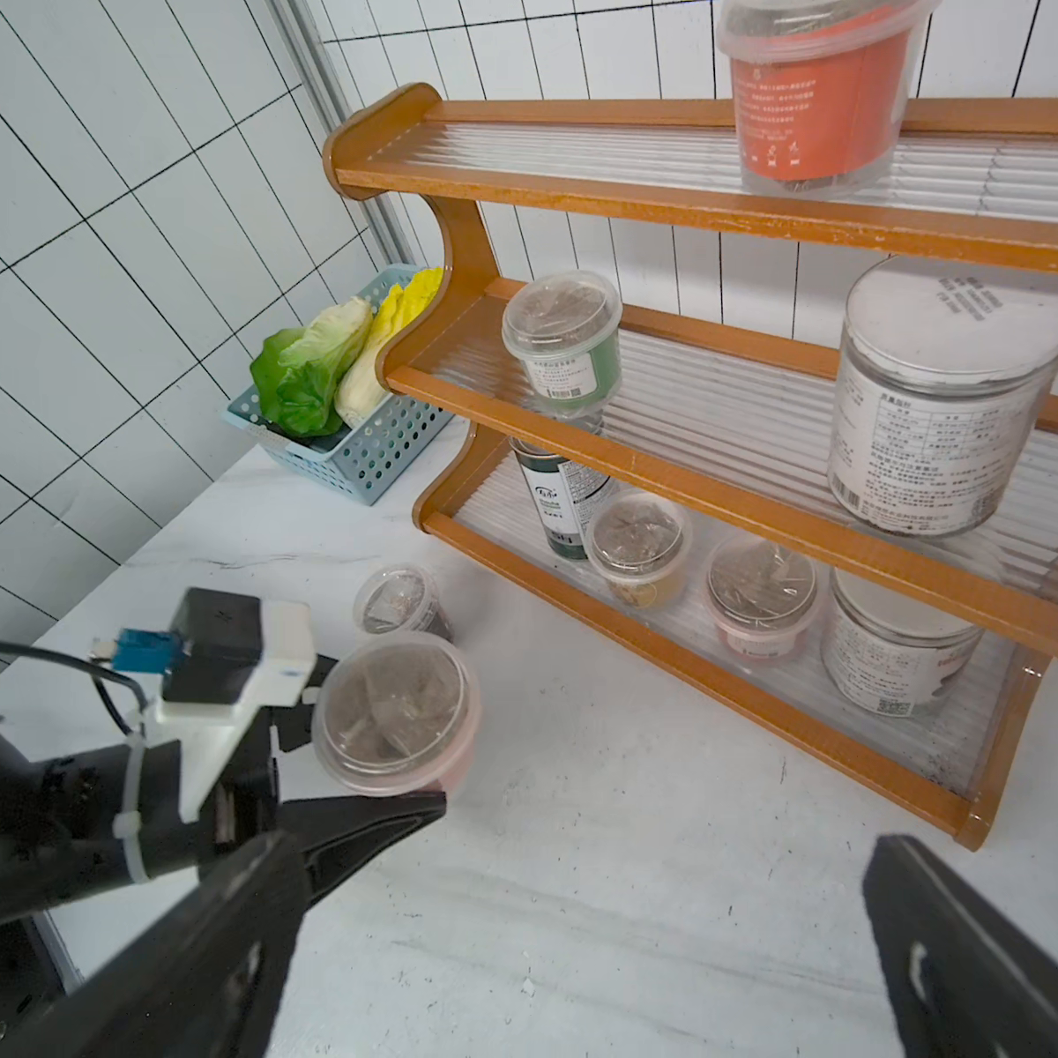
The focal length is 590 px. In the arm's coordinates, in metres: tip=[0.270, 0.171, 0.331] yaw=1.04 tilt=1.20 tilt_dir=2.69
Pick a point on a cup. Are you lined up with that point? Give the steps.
Cup: at (396, 710)
Where the gripper would land, going straight down: (697, 1029)
Gap right in the image ≈ -0.130 m
Gap up in the image ≈ 0.108 m
Image right, in the arm's axes = (cos(yaw), sin(yaw)) = (cos(1.04), sin(1.04)) = (0.506, 0.862)
Image up, in the arm's axes = (-sin(yaw), cos(yaw)) = (-0.862, 0.506)
Move = gap right × image right + gap up × image up = -0.130 × (0.506, 0.862) + 0.108 × (-0.862, 0.506) = (-0.159, -0.057) m
Target = tip + move = (0.270, 0.171) + (-0.159, -0.057) = (0.111, 0.114) m
Length of the move = √((-0.159)² + (-0.057)²) = 0.169 m
Lined up (within 0.02 m)? 0.169 ≥ 0.02, so no
